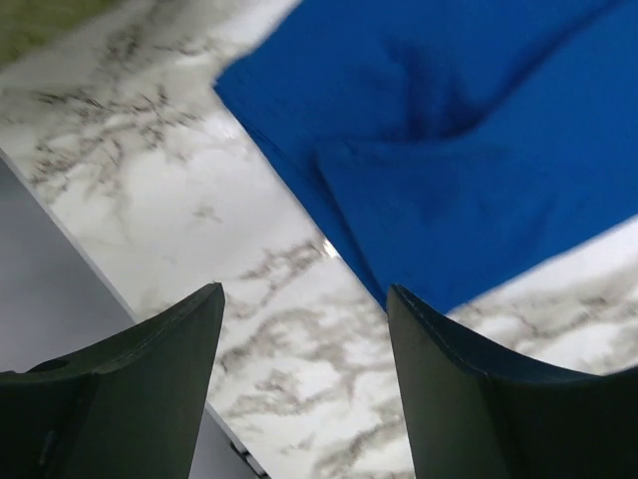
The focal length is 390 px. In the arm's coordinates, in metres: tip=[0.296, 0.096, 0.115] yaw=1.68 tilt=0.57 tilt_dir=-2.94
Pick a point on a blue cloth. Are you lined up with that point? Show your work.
Blue cloth: pixel (453, 137)
Going straight down, the gripper lands at: (321, 226)
Offset right in the picture ≈ 0.073 m
Offset up in the picture ≈ 0.054 m
Picture right, in the arm's axes = (cos(yaw), sin(yaw)) = (cos(1.68), sin(1.68)) = (-0.109, 0.994)
Picture up, in the arm's axes = (-sin(yaw), cos(yaw)) = (-0.994, -0.109)
Move = offset right · picture right + offset up · picture up = 0.073 · (-0.109, 0.994) + 0.054 · (-0.994, -0.109) = (-0.062, 0.067) m
Goal = tip + move = (0.296, 0.096) + (-0.062, 0.067) = (0.234, 0.163) m
Length of the move = √((-0.062)² + 0.067²) = 0.091 m
Lined up (within 0.02 m)? 0.091 ≥ 0.02, so no
